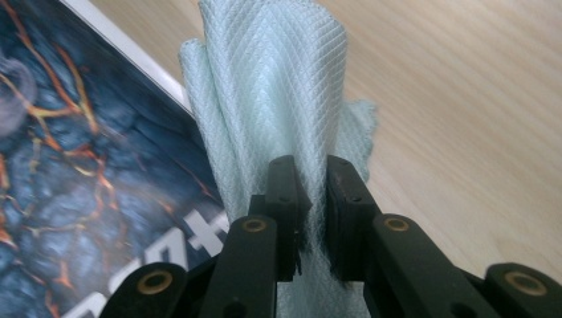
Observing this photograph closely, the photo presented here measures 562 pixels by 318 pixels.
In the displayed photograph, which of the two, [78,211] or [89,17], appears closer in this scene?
[78,211]

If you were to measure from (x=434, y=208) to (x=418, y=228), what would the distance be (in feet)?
0.26

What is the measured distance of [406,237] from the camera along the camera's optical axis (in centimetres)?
6.4

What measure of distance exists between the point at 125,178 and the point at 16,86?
8.0 centimetres

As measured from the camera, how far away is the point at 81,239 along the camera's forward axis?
0.435ft

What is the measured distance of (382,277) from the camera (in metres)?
0.06

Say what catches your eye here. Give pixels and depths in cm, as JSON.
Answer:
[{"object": "magazine", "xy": [81, 164], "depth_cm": 13.9}, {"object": "cloth", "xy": [279, 80], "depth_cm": 9.8}]

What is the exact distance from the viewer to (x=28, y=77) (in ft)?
0.49

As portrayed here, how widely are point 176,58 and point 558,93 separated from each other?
192 millimetres

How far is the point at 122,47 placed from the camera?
15.1cm

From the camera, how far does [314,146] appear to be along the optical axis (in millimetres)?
91

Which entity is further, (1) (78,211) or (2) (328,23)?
(1) (78,211)

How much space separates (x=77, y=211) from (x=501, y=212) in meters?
0.20

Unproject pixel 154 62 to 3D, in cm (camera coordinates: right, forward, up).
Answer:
(-6.5, 14.9, 5.0)

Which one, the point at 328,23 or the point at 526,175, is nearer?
the point at 328,23

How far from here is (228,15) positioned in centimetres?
9.4

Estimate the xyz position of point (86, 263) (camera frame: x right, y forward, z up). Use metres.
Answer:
(-0.088, 0.130, -0.048)

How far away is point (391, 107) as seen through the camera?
14.5cm
